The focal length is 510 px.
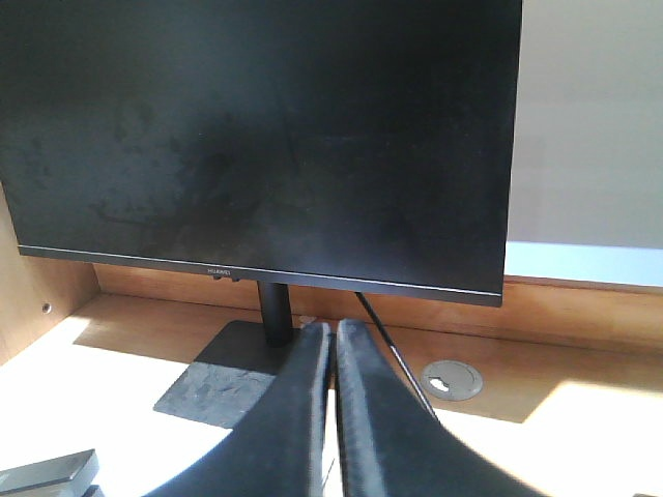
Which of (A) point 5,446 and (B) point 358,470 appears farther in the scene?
(A) point 5,446

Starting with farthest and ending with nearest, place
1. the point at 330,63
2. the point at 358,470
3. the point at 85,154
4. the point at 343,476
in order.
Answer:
the point at 85,154 → the point at 330,63 → the point at 343,476 → the point at 358,470

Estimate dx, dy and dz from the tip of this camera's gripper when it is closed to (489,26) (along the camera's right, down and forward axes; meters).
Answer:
(0.111, -0.175, 0.241)

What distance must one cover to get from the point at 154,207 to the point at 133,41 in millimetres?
158

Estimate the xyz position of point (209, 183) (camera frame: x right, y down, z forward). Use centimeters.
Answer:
(-11.6, -4.7, 48.9)

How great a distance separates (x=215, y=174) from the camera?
482 mm

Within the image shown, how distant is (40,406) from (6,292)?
172 millimetres

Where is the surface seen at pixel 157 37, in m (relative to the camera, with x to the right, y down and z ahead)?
(-0.152, -0.171, 0.451)

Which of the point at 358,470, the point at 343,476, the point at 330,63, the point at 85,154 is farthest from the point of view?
the point at 85,154

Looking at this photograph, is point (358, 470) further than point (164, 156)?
No

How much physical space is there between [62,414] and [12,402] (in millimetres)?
79

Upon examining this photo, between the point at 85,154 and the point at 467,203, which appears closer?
the point at 467,203

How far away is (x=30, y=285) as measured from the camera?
0.714 m

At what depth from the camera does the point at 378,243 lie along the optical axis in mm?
450

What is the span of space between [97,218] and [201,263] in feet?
0.427

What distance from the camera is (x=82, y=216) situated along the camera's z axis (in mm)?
561

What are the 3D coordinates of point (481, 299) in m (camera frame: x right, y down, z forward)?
(0.126, 0.057, 0.433)

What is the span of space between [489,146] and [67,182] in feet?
1.420

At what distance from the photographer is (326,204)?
17.85 inches

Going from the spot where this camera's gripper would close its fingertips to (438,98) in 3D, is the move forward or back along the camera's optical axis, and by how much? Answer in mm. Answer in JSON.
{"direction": "forward", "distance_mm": 269}

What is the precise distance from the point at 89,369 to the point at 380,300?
1.263 ft

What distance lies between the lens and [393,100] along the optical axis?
0.401 metres

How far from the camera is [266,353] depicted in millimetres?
643

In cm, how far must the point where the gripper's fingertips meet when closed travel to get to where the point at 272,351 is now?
54.4

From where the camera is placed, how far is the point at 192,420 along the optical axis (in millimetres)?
550

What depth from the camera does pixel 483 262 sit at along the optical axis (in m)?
0.424

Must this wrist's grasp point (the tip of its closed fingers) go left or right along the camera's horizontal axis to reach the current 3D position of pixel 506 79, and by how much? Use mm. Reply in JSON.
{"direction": "right", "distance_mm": 125}
